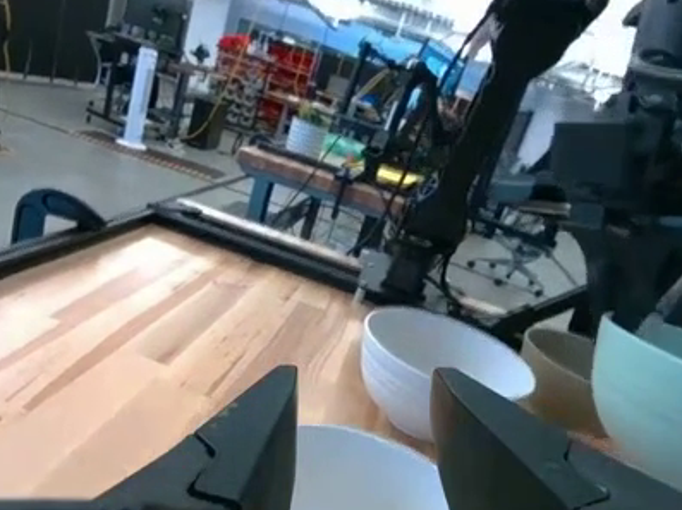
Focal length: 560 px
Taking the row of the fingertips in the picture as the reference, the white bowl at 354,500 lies below it.
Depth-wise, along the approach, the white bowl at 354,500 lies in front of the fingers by 15.7 centimeters.
